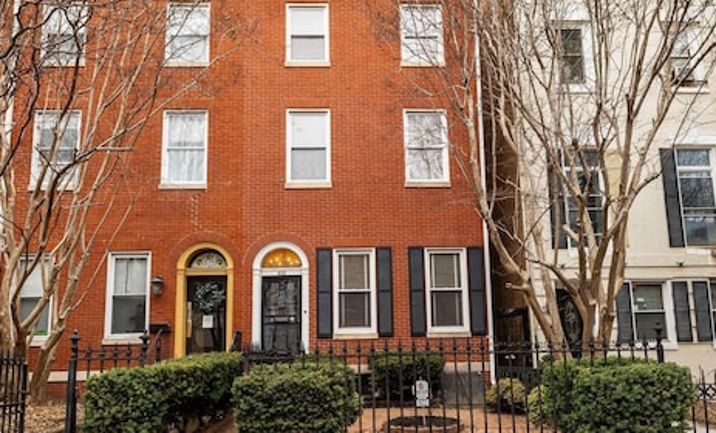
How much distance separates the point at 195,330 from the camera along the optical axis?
48.4ft

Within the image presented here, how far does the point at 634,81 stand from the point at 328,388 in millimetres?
6123

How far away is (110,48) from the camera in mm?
11887

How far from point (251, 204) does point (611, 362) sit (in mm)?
9031

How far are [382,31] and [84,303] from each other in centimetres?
848

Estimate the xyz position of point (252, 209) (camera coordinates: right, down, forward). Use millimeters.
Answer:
(-2312, -154, 14807)

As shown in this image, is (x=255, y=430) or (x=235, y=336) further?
(x=235, y=336)

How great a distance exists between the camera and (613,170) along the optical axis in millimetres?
14581

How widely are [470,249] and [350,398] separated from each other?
26.2 ft

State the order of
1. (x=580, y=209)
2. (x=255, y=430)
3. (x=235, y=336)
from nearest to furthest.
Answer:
(x=255, y=430), (x=580, y=209), (x=235, y=336)

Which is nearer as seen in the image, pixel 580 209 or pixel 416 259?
pixel 580 209

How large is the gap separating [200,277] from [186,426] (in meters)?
6.10

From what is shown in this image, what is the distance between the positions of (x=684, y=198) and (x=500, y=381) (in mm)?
6799

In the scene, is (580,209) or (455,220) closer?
(580,209)

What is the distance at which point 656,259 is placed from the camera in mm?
14445

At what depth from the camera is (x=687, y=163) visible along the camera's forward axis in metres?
15.1

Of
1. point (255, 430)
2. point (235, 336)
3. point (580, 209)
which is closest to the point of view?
point (255, 430)

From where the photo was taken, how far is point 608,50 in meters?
9.67

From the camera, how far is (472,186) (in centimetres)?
1231

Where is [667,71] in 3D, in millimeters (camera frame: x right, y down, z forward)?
(4866, -2275, 10378)

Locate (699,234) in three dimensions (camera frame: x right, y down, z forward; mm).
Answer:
(7600, 395, 14662)

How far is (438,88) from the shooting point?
50.1 ft

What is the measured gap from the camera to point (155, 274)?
1459cm
